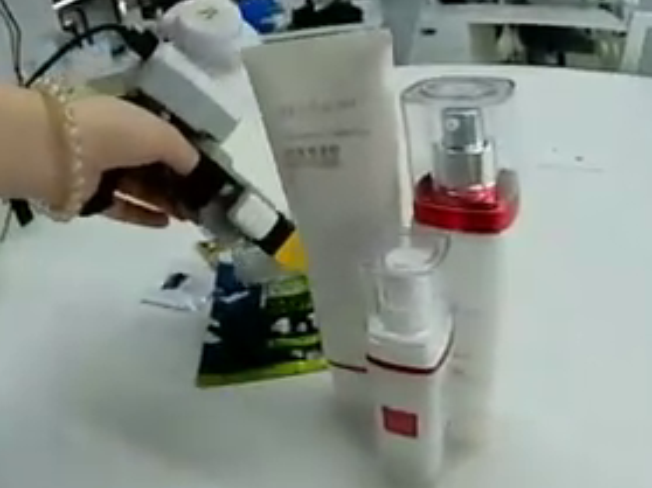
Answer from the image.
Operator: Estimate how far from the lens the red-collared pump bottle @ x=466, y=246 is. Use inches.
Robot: about 6.8 inches
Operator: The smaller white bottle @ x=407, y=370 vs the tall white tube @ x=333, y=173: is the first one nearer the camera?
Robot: yep
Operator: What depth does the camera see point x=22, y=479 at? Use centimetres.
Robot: about 23.6 centimetres
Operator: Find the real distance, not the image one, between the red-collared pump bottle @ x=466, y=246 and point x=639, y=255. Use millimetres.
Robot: about 261 millimetres
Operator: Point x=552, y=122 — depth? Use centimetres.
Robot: about 64.1 centimetres
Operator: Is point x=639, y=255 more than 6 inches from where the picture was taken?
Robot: yep
